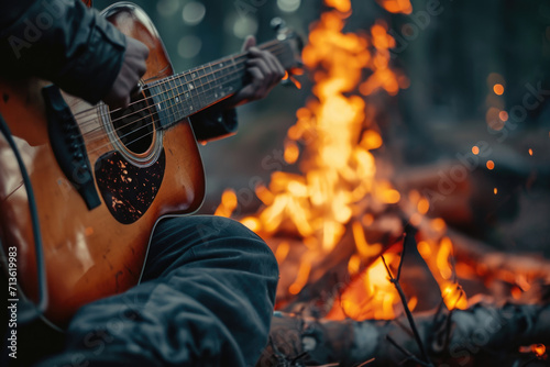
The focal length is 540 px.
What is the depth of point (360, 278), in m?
1.92
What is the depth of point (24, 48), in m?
0.94
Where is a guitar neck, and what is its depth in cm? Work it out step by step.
Position in the image: (206, 84)
Opposite edges: (156, 107), (288, 47)
Apparent span = sqrt((288 - 156)**2 + (107 - 47)**2) = 145 px
True span ~ 38.8 cm
Distance from the camera = focal length * true span / apparent span = 540 * 38.8 / 145 = 144.5 cm
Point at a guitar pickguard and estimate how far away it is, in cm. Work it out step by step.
Position in the image: (128, 185)
Opposite edges: (96, 164), (152, 201)
Apparent span = sqrt((152 - 96)**2 + (201 - 164)**2) = 67 px
True span ~ 13.9 cm
Distance from the camera = focal length * true span / apparent span = 540 * 13.9 / 67 = 112.0 cm
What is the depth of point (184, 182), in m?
1.31
